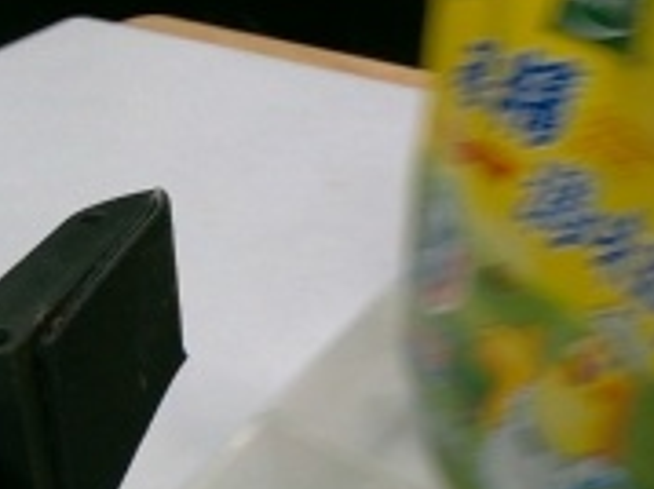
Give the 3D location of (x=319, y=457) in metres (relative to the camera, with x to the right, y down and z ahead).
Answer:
(-0.002, 0.062, 0.236)

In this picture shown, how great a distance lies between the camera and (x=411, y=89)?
53.4 centimetres

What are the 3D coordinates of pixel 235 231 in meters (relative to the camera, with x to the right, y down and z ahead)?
(-0.047, -0.007, 0.425)

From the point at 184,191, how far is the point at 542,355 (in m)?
0.304

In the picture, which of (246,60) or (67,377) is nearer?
(67,377)

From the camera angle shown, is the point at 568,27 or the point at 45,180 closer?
the point at 568,27

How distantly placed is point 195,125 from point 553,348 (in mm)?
376

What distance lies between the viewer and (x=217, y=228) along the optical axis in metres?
0.429

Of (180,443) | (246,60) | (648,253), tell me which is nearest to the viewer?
(648,253)

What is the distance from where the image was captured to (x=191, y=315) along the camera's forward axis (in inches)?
14.76

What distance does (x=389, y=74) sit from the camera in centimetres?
55.7

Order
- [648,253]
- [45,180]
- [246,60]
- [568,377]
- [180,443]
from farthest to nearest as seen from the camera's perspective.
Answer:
[246,60] → [45,180] → [180,443] → [568,377] → [648,253]

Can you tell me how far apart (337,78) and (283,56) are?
0.063 meters

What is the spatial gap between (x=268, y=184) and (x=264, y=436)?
23.4cm

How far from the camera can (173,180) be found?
472mm

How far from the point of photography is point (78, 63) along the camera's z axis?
2.039 feet

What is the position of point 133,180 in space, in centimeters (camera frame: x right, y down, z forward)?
(-11.2, -3.8, 47.6)

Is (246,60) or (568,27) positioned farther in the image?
(246,60)

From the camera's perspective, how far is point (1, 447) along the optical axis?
70 mm

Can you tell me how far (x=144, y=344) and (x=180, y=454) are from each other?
0.234 meters

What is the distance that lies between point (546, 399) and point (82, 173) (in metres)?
0.366

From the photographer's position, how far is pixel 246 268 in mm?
400

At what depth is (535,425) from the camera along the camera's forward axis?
0.659ft
